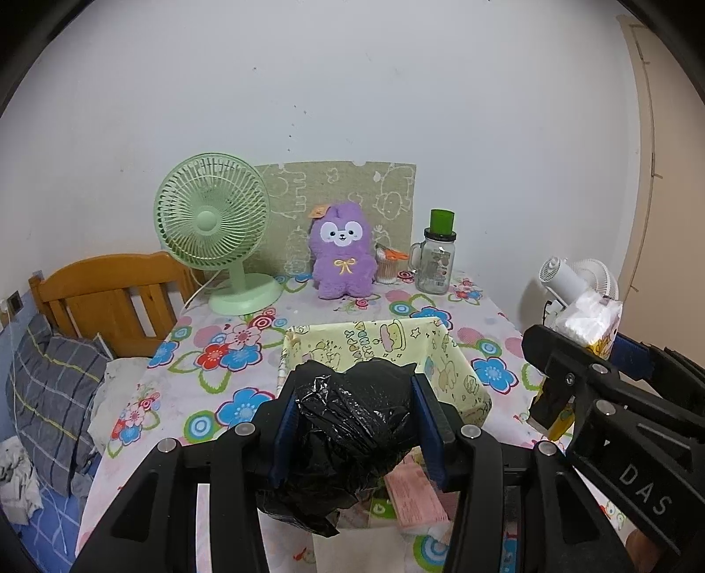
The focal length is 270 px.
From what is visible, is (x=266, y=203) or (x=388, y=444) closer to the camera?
(x=388, y=444)

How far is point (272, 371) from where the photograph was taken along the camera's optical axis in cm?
38.6

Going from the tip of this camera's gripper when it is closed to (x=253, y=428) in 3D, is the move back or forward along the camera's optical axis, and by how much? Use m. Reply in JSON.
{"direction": "back", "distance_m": 0.056}

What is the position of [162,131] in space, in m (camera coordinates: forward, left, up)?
(0.432, 0.476, 0.436)

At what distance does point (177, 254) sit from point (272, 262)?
0.28m

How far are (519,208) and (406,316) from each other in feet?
1.67

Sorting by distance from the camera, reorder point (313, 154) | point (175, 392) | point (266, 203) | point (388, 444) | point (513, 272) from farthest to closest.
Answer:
point (513, 272)
point (313, 154)
point (266, 203)
point (175, 392)
point (388, 444)

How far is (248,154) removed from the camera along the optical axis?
20.32 inches

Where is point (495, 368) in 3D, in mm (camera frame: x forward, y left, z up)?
(387, -224, -96)

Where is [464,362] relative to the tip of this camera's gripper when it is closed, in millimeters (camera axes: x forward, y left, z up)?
(134, -114, -22)

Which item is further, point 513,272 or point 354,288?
point 513,272

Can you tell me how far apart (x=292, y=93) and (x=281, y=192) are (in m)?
0.25

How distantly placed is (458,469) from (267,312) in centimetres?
50.6

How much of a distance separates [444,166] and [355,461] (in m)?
0.68

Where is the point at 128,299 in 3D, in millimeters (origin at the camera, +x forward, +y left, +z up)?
(624, 704, 27)

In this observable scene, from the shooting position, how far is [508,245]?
2.319 feet

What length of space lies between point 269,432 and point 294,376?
3.1 cm

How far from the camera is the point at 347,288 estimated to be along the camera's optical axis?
567 mm

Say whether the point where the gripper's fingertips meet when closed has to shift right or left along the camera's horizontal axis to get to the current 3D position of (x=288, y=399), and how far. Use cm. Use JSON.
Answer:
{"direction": "left", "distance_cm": 2.4}

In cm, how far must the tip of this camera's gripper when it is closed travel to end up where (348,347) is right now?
20.5

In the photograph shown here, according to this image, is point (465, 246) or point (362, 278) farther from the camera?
point (465, 246)

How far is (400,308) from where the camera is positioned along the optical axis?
1.777 feet

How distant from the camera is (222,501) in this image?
0.152ft

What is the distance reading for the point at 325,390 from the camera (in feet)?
0.32

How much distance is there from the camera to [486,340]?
1.466ft

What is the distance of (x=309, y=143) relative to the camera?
52.5 cm

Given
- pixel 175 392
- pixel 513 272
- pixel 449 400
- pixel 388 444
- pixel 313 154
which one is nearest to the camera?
pixel 388 444
